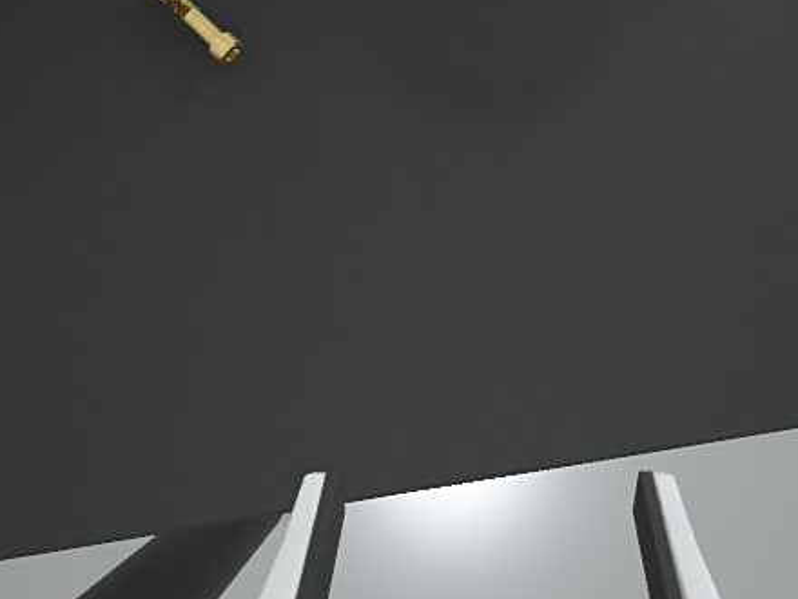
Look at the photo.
<question>Approach-axis distance from fingertips to the bolt, please. Report lengths in inches. Say it as you would aloud.</question>
<answer>nine inches</answer>
<question>Along the approach axis only, how far from the fingertips to pixel (155, 313) (inches)? Say it as you would aloud.</question>
<answer>six inches</answer>
<question>Let me know if pixel (162, 521) or pixel (454, 365) is nearer to the fingertips.</question>
<answer>pixel (454, 365)</answer>
<question>How far left/right must the TCP travel to sit in line with the bolt (inches)? Say it as you would aloud.</question>
<answer>five inches left</answer>
<question>side-to-side offset of pixel (155, 313) from fingertips
Report lengths in inches. Say it as you would aloud.</question>
<answer>five inches left</answer>
